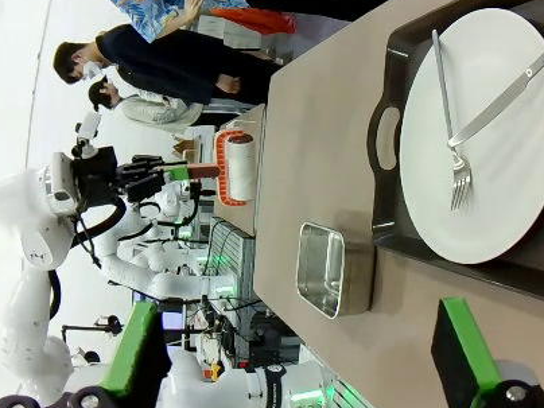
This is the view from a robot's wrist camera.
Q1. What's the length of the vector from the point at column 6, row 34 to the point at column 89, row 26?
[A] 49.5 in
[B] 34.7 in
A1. [B] 34.7 in

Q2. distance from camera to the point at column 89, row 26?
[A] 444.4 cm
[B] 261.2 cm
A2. [A] 444.4 cm

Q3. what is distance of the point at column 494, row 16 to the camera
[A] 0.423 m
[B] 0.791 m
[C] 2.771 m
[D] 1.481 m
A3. [A] 0.423 m

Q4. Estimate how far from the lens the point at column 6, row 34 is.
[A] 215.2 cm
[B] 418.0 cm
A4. [B] 418.0 cm

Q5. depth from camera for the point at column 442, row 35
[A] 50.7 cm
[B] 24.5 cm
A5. [A] 50.7 cm

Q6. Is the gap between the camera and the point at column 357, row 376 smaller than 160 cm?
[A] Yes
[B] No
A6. [A] Yes

